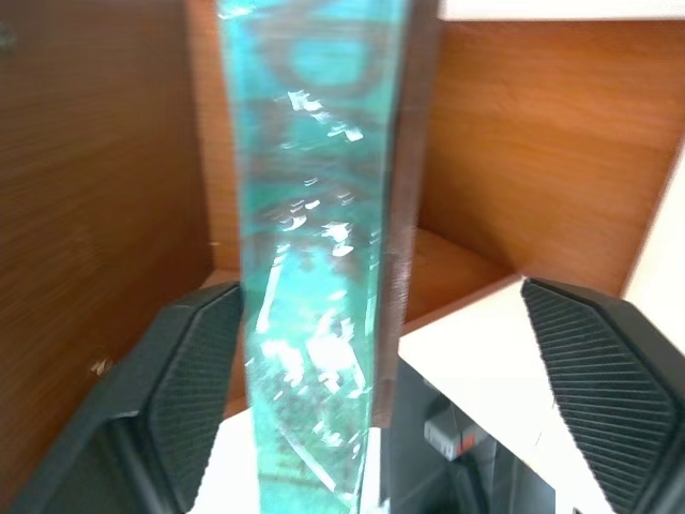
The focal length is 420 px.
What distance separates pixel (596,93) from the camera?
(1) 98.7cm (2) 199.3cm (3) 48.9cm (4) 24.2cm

4

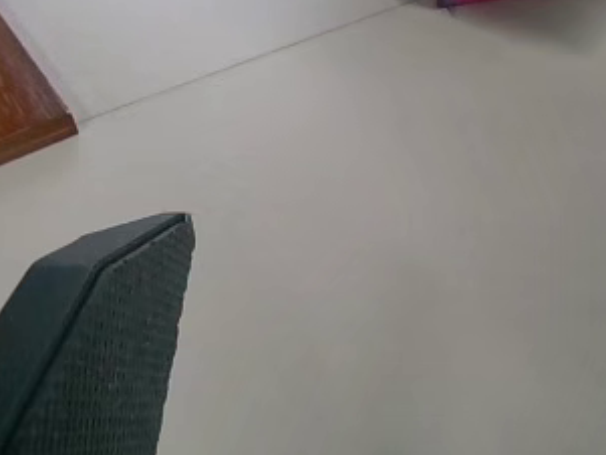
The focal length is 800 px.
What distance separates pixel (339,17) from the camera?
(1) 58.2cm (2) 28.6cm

2

